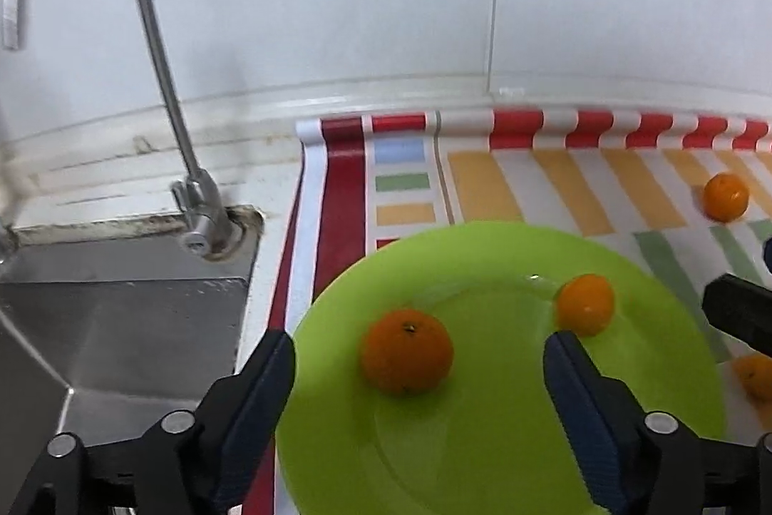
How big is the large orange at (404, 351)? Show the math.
Actual span ≈ 4.1 cm
Endpoints: (361, 351), (453, 351)
Span in pixels = 453 - 361 = 92 px
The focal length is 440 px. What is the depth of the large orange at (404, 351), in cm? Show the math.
Distance = focal length * actual span / span in pixels = 440 * 4.1 / 92 = 19.6 cm
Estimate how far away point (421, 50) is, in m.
0.32
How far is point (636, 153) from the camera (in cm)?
36.6
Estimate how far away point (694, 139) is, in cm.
37.4
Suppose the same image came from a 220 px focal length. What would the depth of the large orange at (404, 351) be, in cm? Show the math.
Distance = focal length * actual span / span in pixels = 220 * 4.1 / 92 = 9.8 cm
